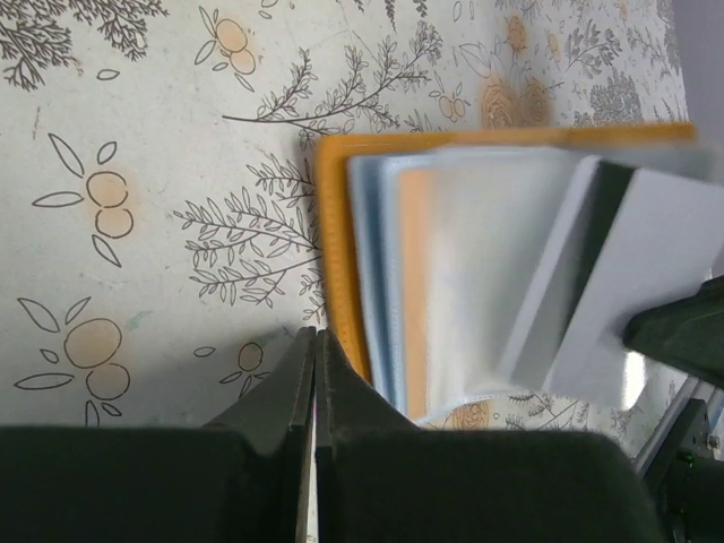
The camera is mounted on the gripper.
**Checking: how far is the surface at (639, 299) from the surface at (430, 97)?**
11.1 centimeters

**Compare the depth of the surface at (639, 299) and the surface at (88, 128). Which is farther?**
the surface at (639, 299)

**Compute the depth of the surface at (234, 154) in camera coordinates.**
13.8 centimeters

